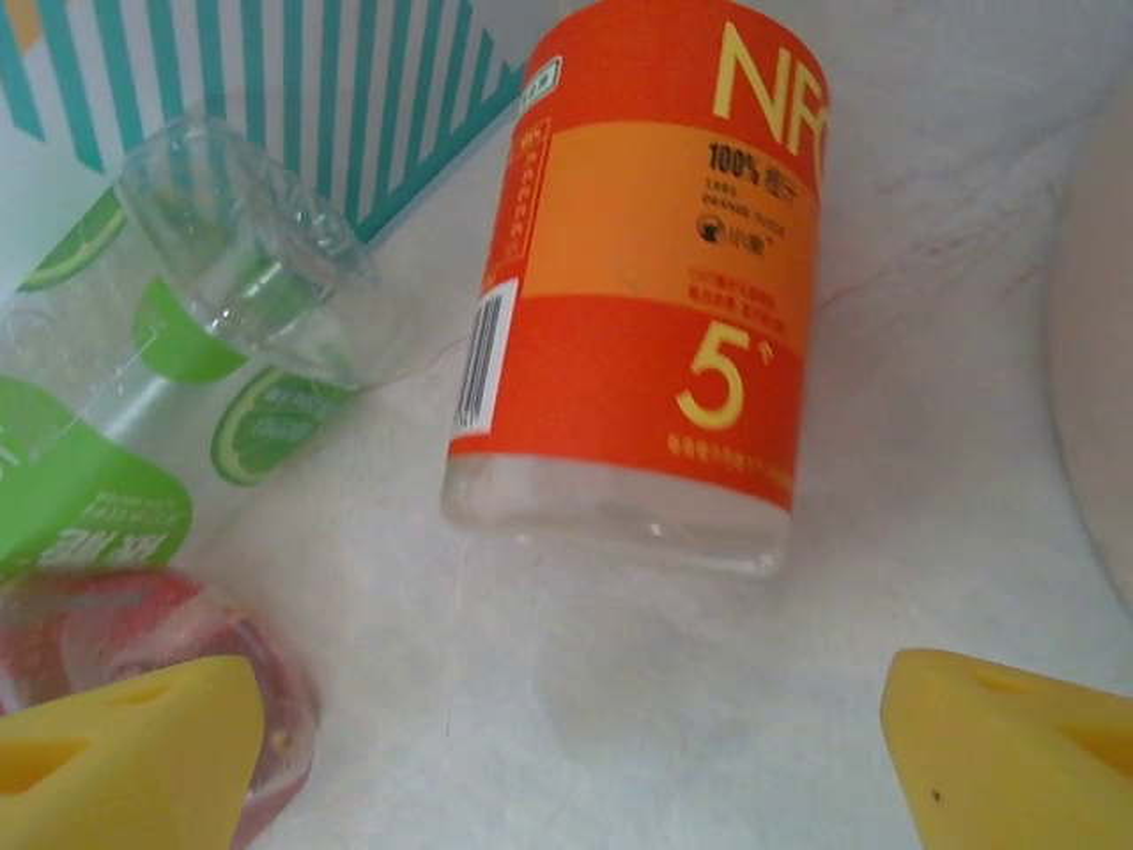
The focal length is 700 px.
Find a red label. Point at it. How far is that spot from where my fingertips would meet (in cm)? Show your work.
Where the fingertips would meet: pixel (569, 689), depth ≈ 9.3 cm
Red label: pixel (655, 239), depth ≈ 9.6 cm
Ahead = object depth - fingertip depth = 9.6 - 9.3 = 0.3 cm
Right of the fingertips ≈ 1.2 cm
Down from the fingertips ≈ -6.1 cm
Straight-line distance = √(ahead² + right² + down²) = √(0.3² + 1.2² + (-6.1)²) = 6.2 cm
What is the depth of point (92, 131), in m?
0.14
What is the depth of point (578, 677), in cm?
15.1
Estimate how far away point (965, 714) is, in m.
0.08
